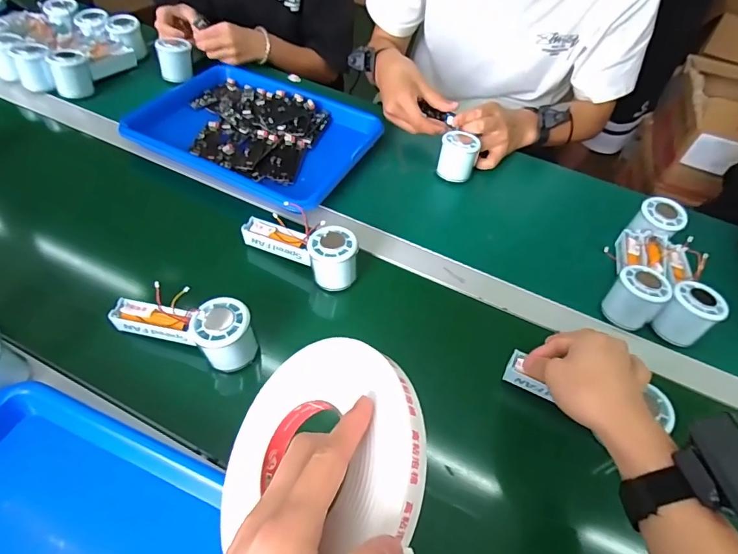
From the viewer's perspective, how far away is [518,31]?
81.6 cm

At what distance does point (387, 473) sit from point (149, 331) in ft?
1.12

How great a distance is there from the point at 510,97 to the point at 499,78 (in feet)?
0.17

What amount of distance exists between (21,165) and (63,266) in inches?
15.43

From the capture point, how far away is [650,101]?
134.1 centimetres

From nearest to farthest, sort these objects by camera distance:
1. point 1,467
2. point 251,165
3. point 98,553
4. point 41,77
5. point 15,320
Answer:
point 1,467, point 98,553, point 251,165, point 41,77, point 15,320

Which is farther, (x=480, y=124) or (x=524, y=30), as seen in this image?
(x=524, y=30)

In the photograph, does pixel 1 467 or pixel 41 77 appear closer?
pixel 1 467

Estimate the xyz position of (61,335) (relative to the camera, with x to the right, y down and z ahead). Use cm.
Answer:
(-91.1, 17.4, 133.3)

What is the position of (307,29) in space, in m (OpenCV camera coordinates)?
(-0.131, -0.523, 0.951)

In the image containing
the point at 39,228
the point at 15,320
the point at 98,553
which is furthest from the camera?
the point at 15,320

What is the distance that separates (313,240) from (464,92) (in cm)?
61.1

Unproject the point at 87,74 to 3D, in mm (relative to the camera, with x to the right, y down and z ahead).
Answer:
(-472, -340, 756)

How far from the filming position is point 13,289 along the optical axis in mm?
1046

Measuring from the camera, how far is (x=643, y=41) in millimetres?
785

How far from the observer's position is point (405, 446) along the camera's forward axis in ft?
0.76

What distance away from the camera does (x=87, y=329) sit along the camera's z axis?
1.37 m

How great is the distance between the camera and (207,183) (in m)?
0.63

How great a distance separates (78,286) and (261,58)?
79.9 cm

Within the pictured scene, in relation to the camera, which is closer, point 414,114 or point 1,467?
point 1,467

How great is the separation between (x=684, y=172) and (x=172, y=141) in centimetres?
106.8

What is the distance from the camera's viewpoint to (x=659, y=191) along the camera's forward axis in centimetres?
109.4

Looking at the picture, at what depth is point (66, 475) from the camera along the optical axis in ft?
1.49
